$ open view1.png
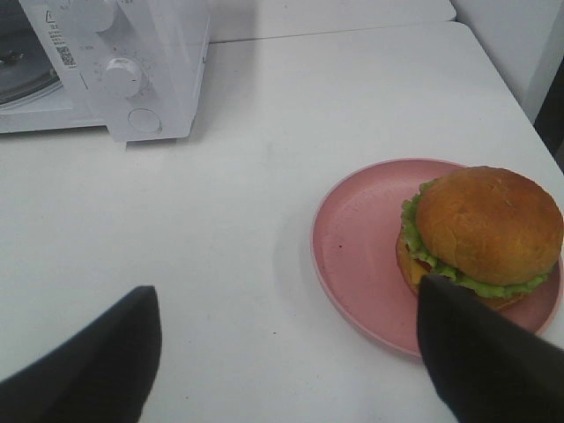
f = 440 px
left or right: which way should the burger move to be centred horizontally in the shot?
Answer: left
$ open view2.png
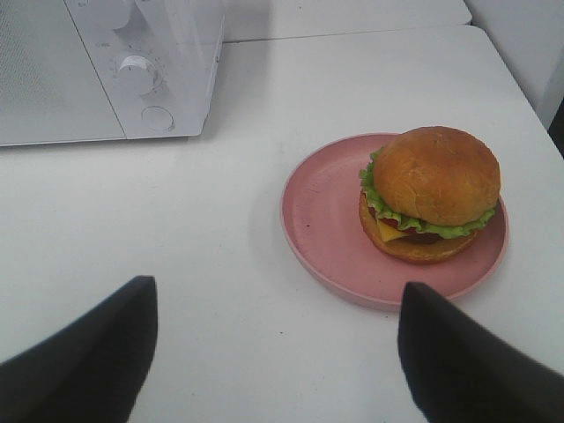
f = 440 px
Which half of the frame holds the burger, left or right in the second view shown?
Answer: right
